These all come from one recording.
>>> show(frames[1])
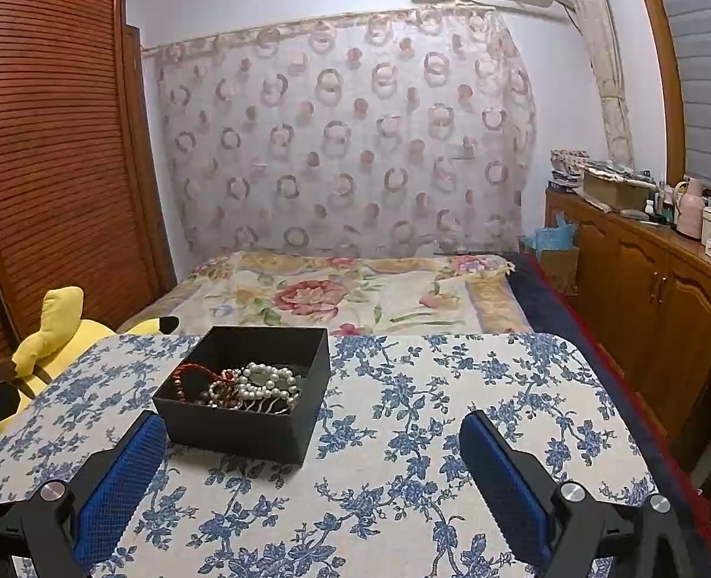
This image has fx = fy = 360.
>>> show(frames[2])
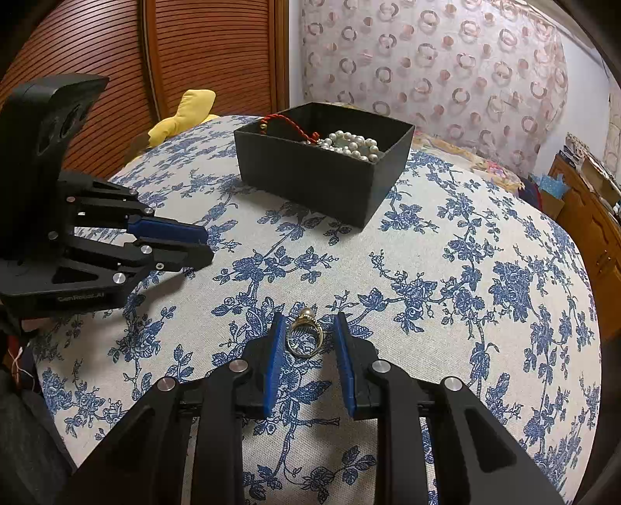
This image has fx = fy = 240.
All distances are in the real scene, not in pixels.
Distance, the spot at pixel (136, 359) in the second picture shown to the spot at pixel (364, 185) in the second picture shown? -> About 0.185 m
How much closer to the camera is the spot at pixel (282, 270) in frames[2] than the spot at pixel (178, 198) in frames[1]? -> 2.009 m
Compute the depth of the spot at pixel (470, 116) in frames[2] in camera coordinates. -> About 1.303 m
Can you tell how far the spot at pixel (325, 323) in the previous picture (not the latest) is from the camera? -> About 1.067 m
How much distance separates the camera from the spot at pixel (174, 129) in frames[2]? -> About 0.509 m
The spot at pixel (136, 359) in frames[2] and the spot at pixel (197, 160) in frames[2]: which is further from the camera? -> The spot at pixel (197, 160) in frames[2]
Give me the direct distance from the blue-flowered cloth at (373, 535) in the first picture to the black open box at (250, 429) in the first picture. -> About 0.122 m
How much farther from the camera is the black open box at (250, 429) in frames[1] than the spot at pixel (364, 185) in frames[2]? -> 0.103 m
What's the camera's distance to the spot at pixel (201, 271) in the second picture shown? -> About 0.155 m
